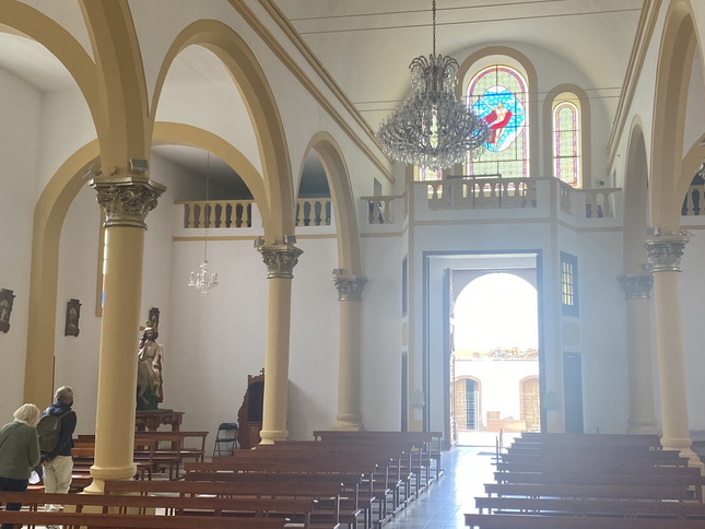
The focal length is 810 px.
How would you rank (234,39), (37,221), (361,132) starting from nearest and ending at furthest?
(234,39) → (37,221) → (361,132)

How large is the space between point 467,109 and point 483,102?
955cm

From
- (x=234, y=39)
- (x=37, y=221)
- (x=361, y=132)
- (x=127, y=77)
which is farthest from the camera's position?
(x=361, y=132)

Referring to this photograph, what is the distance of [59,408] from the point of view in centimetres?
928

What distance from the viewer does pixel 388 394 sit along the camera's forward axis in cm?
1860

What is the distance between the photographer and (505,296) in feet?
104

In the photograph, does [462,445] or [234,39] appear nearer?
[234,39]

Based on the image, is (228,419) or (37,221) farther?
(228,419)

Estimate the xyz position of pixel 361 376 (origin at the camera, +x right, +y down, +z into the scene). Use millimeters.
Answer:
(213, 2577, 18631)

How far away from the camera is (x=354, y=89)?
56.0 ft

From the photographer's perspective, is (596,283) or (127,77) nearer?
(127,77)

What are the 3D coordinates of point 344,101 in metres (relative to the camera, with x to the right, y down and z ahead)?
(-0.14, -3.30, 16.36)

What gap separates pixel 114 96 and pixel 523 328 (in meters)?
25.1

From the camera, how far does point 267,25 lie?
12.2 meters

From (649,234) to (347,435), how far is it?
19.9 ft

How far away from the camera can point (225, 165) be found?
21.4 meters

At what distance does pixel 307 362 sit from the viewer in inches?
752

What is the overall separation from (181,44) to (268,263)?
4938 mm

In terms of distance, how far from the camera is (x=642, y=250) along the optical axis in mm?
16494

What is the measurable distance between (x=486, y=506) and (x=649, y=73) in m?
8.05

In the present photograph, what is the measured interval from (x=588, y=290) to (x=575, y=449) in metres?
7.59

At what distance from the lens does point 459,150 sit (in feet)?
37.6

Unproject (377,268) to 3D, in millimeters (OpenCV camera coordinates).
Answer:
(601, 91, 18991)
